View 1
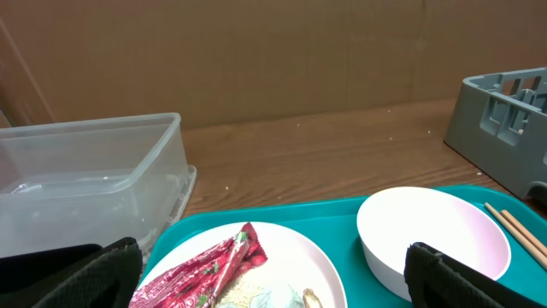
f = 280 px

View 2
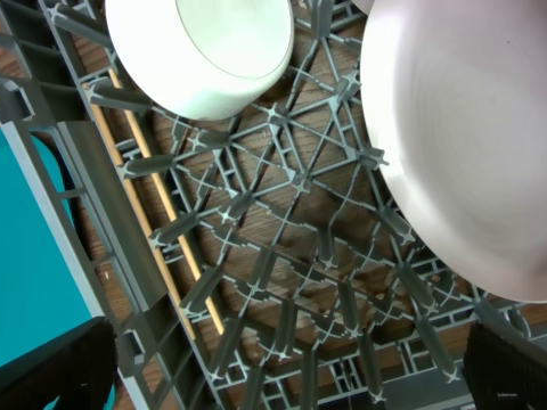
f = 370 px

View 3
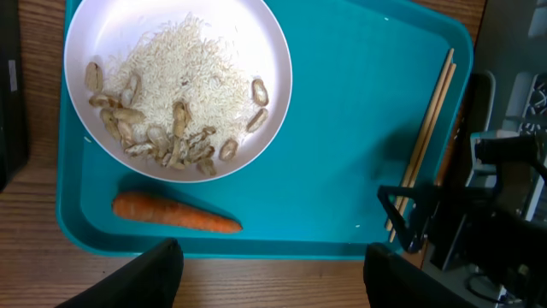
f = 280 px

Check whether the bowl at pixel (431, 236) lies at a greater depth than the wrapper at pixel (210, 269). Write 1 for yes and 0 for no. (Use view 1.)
1
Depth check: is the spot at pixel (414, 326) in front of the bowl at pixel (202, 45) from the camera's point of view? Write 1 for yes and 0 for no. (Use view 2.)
0
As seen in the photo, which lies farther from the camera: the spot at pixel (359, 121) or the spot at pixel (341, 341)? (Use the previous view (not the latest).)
The spot at pixel (341, 341) is more distant.
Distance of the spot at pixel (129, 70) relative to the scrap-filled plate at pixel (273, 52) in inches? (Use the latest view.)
5.0 in
